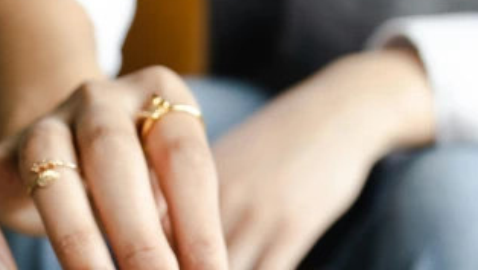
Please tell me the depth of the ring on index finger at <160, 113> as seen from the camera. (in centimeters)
46.4 cm.
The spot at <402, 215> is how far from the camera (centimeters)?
58.0 cm.
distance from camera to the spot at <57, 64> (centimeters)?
53.7 cm.
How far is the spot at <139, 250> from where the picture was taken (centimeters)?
41.9 cm.
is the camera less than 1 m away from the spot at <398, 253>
Yes.
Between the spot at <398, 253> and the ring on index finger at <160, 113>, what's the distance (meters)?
0.143 m.
